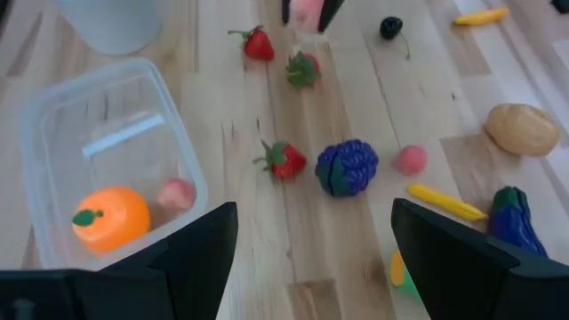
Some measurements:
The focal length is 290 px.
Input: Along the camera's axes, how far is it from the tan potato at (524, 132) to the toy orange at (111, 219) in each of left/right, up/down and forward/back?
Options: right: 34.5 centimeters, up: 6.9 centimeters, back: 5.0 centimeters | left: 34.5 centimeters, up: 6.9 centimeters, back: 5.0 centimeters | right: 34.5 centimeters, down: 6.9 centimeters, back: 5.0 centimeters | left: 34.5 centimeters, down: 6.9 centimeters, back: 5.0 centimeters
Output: left: 34.5 centimeters, down: 6.9 centimeters, back: 5.0 centimeters
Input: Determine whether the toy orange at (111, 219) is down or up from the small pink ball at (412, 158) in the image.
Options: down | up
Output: down
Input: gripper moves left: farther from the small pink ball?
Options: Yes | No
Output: Yes
